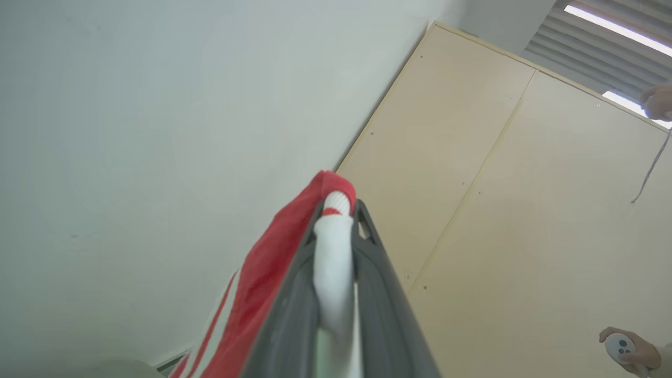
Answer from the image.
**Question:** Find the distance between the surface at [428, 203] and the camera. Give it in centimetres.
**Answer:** 72.7

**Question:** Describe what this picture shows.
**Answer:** A tilted, slightly blurry view shows a red cloth with white stripes and a blurred grey and white object in front of a pale wall and cream panels, with parts of someone's hands at the right edge.

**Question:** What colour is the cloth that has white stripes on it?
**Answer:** The striped cloth is red.

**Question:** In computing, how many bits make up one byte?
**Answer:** Eight bits

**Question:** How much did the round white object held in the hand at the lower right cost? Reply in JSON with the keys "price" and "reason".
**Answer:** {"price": null, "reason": "The photo can't show what the object cost."}

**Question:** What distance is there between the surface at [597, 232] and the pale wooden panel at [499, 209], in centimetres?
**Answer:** 23.7

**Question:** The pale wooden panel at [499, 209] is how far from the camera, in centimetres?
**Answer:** 69.1

